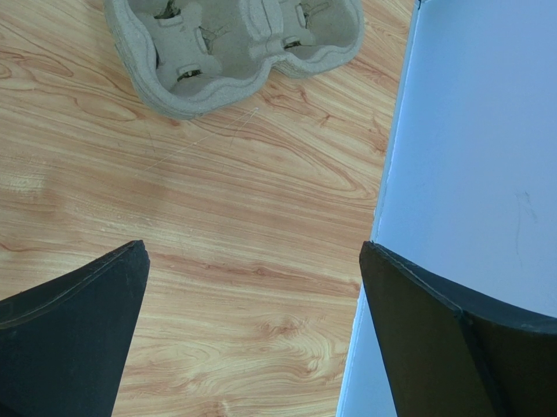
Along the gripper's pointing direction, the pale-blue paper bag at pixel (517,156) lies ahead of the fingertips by 21.1 centimeters.
